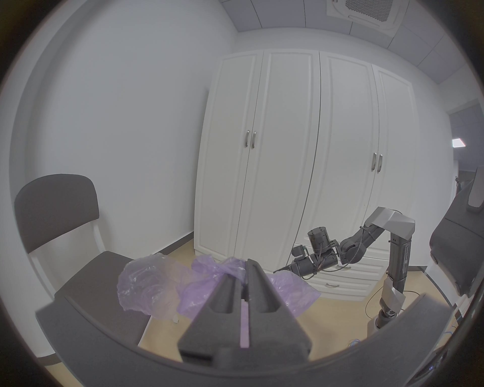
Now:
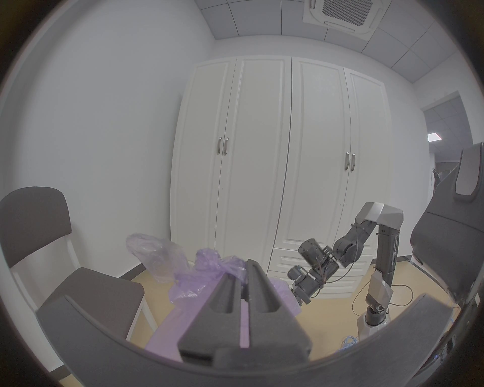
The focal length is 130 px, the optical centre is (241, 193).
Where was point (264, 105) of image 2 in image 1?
[293, 100]
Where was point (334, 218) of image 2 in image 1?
[357, 219]
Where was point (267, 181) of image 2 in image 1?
[293, 177]
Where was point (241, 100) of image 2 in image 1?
[270, 94]
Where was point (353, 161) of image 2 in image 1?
[380, 162]
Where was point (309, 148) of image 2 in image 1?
[337, 146]
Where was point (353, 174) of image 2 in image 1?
[379, 175]
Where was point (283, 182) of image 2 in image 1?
[310, 179]
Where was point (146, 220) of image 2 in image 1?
[170, 209]
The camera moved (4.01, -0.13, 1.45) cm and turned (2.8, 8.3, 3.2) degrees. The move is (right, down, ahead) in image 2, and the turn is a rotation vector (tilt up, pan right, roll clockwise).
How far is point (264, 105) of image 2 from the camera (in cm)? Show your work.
Match in image 1: (293, 100)
Lens distortion: too large to triangulate
Depth by eye ≈ 70.2 cm
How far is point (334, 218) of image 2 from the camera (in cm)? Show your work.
Match in image 1: (357, 219)
Lens distortion: too large to triangulate
Depth by eye ≈ 69.6 cm
